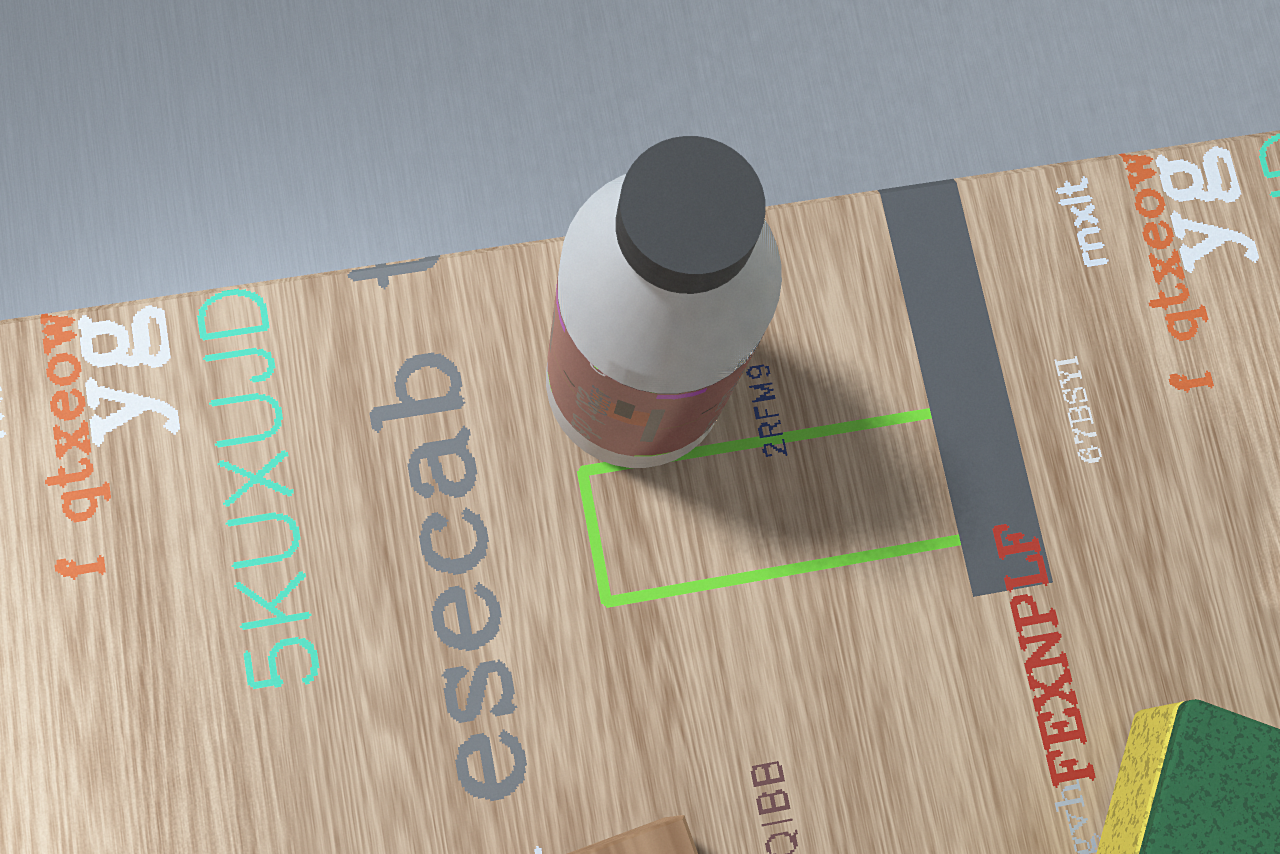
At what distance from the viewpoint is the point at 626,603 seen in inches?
18.48

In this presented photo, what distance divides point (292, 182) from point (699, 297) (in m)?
1.112

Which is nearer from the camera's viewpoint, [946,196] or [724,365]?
[724,365]

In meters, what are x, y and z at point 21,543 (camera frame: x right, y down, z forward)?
(-0.165, 0.031, 0.459)

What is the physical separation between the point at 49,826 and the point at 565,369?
179 millimetres

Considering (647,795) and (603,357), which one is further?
(647,795)

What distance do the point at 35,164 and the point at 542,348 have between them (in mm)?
1051

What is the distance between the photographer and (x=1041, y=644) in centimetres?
47.7

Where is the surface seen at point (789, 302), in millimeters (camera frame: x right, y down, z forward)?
(43, -36, 494)

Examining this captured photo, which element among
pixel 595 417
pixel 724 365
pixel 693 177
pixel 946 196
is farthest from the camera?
pixel 946 196

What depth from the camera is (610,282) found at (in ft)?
1.218

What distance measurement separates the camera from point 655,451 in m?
0.459

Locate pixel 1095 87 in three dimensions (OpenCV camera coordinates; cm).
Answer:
(39.9, -29.8, 150.5)

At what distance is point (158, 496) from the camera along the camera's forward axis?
0.465m

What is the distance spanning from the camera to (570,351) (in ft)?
1.341

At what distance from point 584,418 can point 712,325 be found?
0.266 ft

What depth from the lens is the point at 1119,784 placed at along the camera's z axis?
464 millimetres

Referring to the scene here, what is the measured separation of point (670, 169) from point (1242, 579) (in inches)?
9.17

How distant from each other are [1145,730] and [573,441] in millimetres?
173

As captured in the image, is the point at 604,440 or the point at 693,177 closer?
the point at 693,177

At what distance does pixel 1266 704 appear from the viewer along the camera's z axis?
1.569 feet

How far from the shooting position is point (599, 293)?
1.233 ft

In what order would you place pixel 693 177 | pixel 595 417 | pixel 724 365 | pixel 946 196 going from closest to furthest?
pixel 693 177
pixel 724 365
pixel 595 417
pixel 946 196
